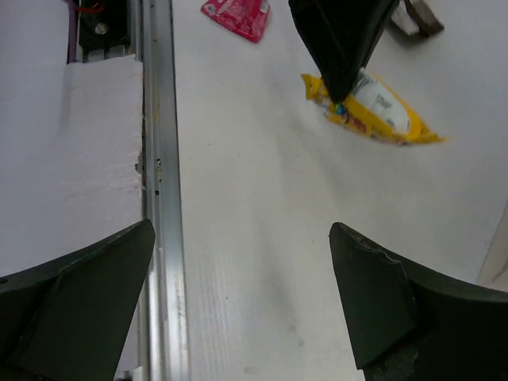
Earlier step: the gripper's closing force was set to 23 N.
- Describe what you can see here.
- A blurry view looks down past dark gripper parts at a pale, flat surface. A yellow and white packet is near a dark vertical part at the top, with a pinkish-red packet to its left and a brownish item partly in view at the upper right. A silvery metal strip runs down the left side, with another pale surface beyond it.
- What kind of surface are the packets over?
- They are over a smooth, flat, whitish surface.
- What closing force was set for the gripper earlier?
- The closing force was set to 23 N.
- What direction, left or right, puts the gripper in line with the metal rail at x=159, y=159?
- Left.
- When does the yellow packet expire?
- The photo doesn't show an expiry date that I can read, so I can't tell.
